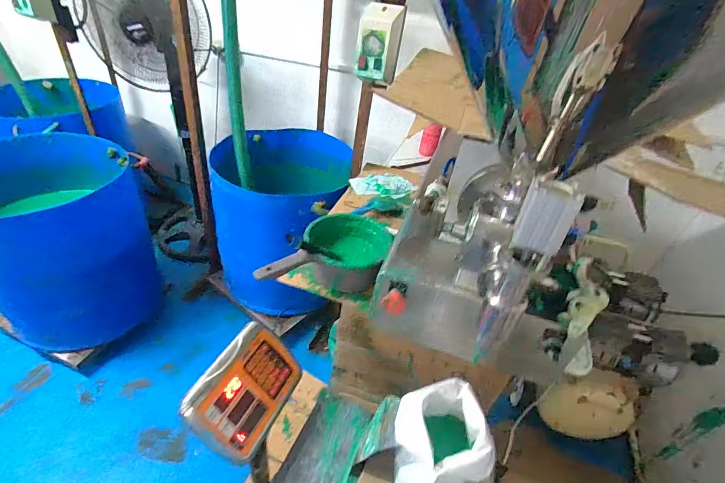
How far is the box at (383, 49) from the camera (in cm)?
92.5
